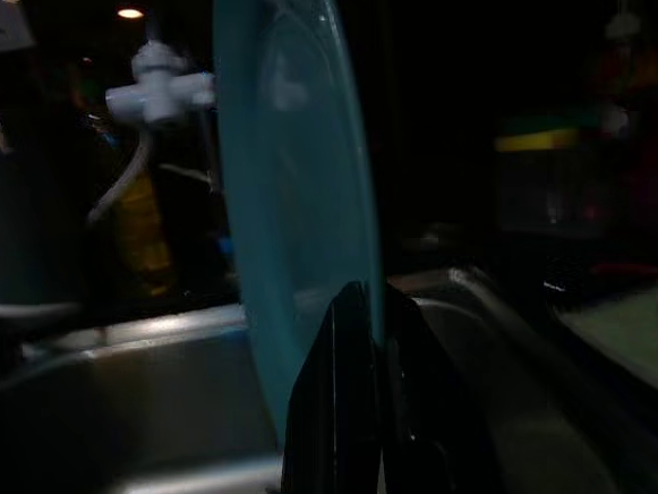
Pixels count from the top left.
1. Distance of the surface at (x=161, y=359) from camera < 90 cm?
yep
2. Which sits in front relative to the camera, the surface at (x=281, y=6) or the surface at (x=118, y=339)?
the surface at (x=281, y=6)
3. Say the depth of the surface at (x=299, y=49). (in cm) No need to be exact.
15 cm
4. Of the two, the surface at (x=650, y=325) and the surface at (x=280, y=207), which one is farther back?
the surface at (x=650, y=325)
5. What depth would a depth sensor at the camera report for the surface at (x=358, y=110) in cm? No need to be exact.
8 cm
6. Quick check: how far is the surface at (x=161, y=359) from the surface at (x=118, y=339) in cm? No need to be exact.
5 cm
